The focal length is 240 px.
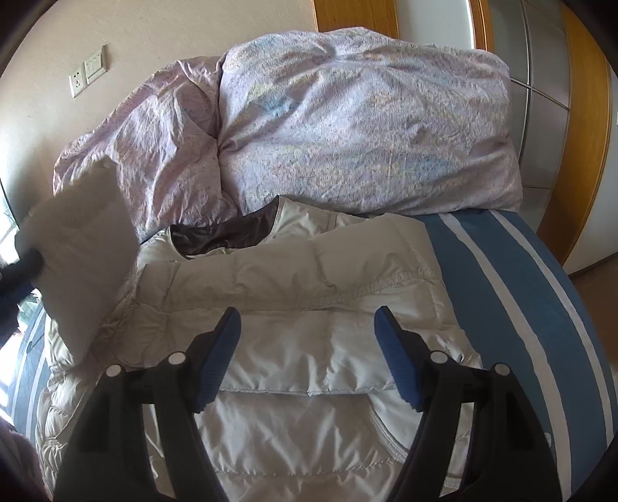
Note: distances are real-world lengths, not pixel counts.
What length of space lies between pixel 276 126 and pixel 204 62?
201mm

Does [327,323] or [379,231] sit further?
[379,231]

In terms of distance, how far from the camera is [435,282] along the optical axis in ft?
0.643

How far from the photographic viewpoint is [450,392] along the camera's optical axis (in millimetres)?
56

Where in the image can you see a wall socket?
(77,86)

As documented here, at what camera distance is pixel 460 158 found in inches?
11.64

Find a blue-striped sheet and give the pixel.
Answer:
(541, 309)

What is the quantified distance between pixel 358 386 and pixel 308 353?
47 millimetres

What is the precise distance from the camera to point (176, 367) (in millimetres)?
66

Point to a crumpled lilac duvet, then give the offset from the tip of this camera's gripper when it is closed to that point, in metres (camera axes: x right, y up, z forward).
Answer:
(347, 128), offset (0.056, 0.211, 0.168)

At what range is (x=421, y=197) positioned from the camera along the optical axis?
1.096ft

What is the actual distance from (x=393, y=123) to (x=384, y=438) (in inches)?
14.21

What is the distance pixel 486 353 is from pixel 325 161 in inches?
12.65

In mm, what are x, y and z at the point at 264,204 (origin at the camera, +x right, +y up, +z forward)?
(-69, 76, 369)

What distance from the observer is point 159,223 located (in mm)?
353

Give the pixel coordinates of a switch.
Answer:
[95,68]

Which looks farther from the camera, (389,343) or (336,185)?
(336,185)

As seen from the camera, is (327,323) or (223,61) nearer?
(327,323)

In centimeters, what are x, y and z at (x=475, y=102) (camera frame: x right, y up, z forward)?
(27.7, 24.7, 25.7)

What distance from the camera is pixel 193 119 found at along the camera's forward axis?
1.071 ft

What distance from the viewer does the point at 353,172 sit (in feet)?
1.061
